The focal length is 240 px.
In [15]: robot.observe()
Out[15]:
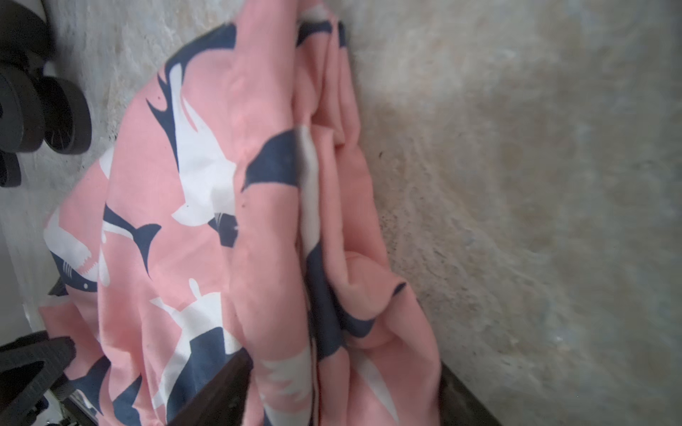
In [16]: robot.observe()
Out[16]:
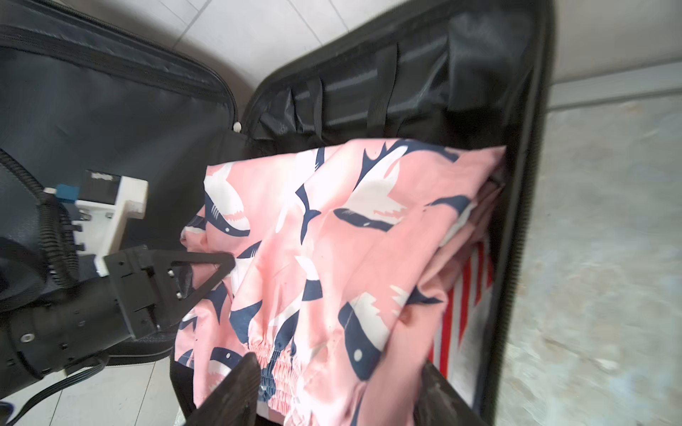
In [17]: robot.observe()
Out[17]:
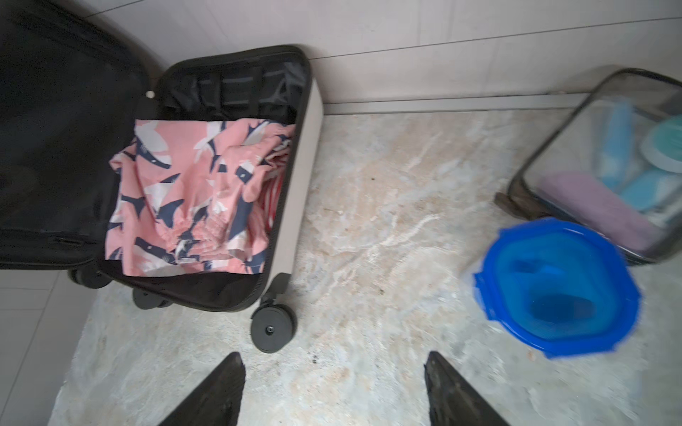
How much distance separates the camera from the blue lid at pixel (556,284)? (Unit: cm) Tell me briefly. Close to 18.4 centimeters.
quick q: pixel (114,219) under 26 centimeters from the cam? Nope
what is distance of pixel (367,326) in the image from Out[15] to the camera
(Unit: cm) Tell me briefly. About 8.3 centimeters from the camera.
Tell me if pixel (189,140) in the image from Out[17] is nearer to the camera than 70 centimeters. Yep
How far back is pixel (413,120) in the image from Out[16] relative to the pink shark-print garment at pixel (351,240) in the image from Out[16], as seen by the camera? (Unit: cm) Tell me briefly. By about 7.5 centimeters.
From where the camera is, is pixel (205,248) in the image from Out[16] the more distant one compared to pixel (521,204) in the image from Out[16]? Yep
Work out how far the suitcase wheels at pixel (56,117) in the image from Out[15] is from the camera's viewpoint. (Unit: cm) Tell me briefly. Approximately 18.5 centimeters.
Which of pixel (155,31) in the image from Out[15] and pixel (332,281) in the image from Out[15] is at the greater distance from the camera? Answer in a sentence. Pixel (155,31) in the image from Out[15] lies farther out.
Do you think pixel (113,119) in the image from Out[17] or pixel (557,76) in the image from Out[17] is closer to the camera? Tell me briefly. Going with pixel (557,76) in the image from Out[17].
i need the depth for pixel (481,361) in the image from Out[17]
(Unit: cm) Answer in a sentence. It's about 28.3 centimeters away.
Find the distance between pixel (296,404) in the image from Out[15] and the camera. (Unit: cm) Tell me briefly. 7.8 centimeters or so.
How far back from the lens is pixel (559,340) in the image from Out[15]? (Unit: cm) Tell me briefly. 7.5 centimeters, roughly.
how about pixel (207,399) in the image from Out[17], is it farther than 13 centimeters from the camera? Nope
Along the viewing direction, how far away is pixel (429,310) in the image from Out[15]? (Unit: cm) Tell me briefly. 9.3 centimeters from the camera.
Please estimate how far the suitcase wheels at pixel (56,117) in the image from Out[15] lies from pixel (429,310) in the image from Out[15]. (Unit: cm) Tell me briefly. Looks like 28.9 centimeters.
